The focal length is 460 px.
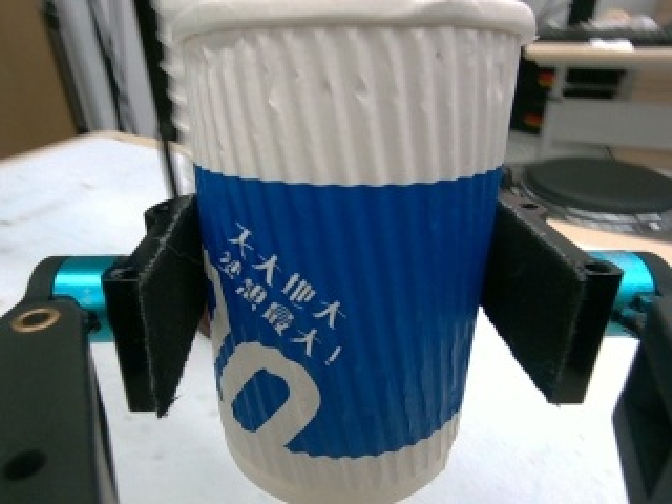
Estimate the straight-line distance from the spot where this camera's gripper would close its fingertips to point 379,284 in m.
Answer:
0.038

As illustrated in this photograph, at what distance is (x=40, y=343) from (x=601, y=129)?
6.301 feet

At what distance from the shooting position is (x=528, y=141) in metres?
2.408

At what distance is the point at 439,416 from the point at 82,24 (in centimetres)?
208.7

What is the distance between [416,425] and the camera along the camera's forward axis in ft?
0.294

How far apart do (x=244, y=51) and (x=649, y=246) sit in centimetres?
41.8

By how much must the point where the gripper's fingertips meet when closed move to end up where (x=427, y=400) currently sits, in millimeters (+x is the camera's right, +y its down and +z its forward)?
(16, 22, -24)

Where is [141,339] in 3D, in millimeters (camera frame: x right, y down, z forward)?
(-31, 14, 72)

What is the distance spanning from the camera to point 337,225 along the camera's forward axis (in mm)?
72

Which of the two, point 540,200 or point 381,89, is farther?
point 540,200

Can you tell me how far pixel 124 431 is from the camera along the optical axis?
221 millimetres

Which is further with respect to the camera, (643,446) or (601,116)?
(601,116)

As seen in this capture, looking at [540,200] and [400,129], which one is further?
[540,200]

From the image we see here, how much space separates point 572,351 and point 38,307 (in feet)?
0.284

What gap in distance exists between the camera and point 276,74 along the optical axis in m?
0.065

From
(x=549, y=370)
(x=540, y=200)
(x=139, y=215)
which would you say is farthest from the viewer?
(x=540, y=200)

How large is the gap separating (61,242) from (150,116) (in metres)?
1.247

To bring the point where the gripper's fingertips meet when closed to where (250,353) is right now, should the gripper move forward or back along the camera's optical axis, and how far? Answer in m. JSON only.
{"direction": "back", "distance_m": 0.028}

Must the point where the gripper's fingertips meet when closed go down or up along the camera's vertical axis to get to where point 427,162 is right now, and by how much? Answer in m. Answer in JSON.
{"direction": "up", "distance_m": 0.020}

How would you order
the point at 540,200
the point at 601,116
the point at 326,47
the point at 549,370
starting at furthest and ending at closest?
the point at 601,116 > the point at 540,200 > the point at 549,370 > the point at 326,47

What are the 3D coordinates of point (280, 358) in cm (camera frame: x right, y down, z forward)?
(-1.0, 1.9, 8.2)

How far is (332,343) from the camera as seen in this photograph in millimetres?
79

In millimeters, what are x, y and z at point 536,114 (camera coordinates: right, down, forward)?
(1045, -722, 2460)

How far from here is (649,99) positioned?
5.554 feet

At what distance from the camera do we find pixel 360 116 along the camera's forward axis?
0.217ft

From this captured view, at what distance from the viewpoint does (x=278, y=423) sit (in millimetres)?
87

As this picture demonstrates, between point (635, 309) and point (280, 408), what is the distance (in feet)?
0.213
